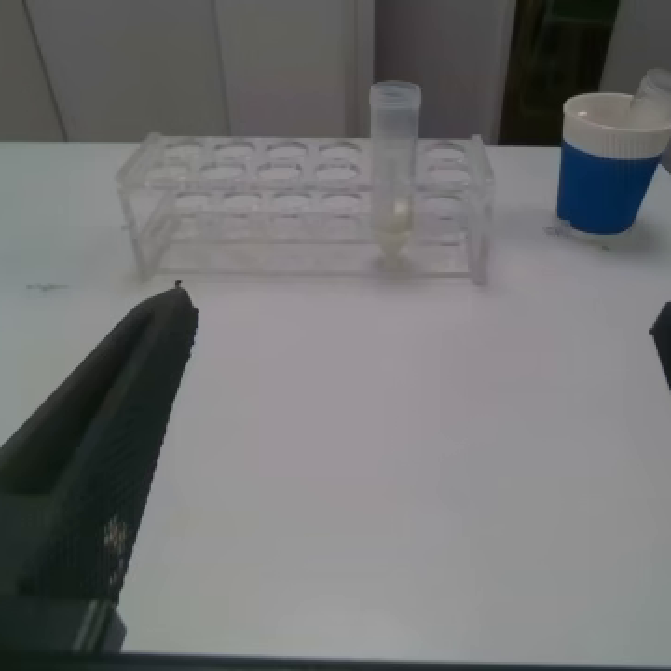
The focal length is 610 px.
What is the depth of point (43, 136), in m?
1.394
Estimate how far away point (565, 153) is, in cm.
43.8
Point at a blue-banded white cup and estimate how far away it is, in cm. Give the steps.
Pixel: (612, 151)
Edge pixels: (573, 227), (629, 95)
Size in the image = sqrt((629 - 573)^2 + (227 - 95)^2) = 143 px
Physical size ≈ 10.2 cm
Distance = focal length * physical size / size in the image = 610 * 10.2 / 143 = 43.5 cm
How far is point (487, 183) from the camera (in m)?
0.380
